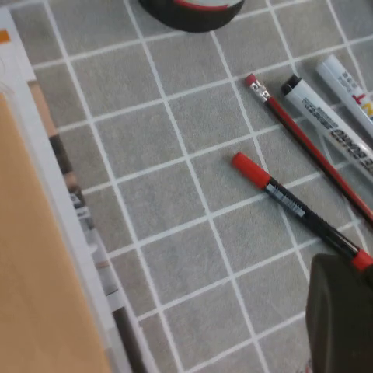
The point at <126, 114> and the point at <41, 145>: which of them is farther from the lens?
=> the point at <126, 114>
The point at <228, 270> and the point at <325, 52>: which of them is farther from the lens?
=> the point at <325, 52>
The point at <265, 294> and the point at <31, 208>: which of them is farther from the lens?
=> the point at <265, 294>
